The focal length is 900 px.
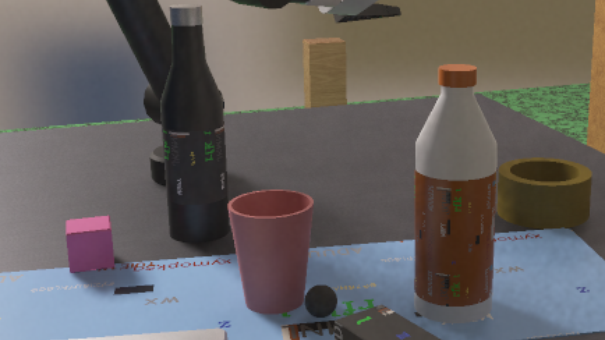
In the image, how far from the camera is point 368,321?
0.545 m

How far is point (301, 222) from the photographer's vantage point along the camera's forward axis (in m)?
0.733

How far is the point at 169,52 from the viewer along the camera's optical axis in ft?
3.411

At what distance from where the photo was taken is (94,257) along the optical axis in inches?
33.66

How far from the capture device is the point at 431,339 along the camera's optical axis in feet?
1.704

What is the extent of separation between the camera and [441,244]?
0.705 metres

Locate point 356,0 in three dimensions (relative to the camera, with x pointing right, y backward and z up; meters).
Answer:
(0.071, -1.188, 0.225)

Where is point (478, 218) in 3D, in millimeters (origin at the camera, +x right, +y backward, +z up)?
(139, -698, -38)

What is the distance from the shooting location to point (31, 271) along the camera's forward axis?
2.838ft

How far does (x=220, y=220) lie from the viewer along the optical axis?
0.923 metres
